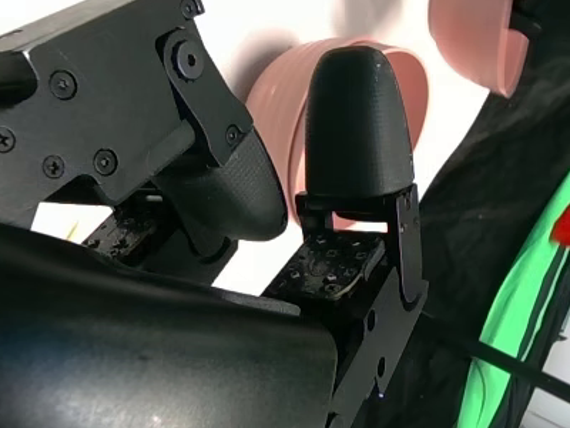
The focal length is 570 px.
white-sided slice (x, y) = Not in view
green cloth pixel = (489, 398)
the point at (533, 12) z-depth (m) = 0.327
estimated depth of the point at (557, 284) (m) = 1.157
